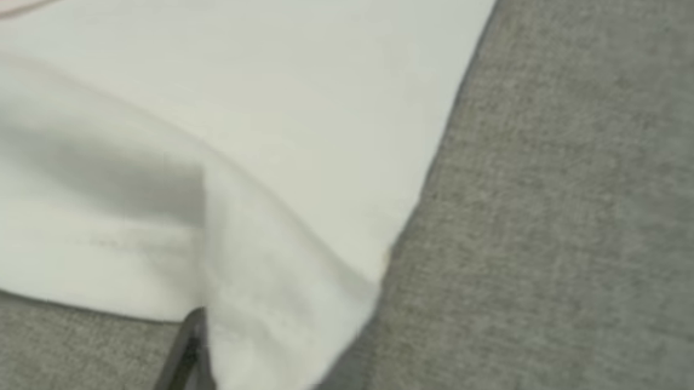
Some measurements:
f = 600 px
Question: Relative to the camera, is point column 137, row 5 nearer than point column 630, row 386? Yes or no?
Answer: no

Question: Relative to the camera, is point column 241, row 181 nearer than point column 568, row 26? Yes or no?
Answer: yes

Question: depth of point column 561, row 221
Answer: about 104 mm

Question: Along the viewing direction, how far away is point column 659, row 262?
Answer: about 100 mm

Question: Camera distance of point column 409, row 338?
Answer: about 94 mm

